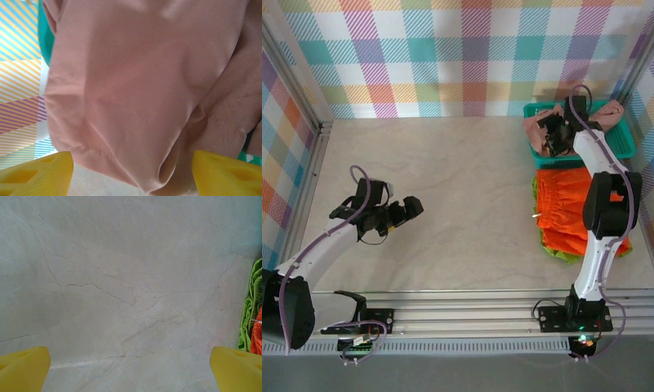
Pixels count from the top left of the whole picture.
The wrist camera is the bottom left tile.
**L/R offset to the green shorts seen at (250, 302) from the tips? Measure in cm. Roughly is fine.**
30 centimeters right

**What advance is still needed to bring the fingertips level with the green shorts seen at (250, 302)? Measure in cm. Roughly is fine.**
28 centimeters

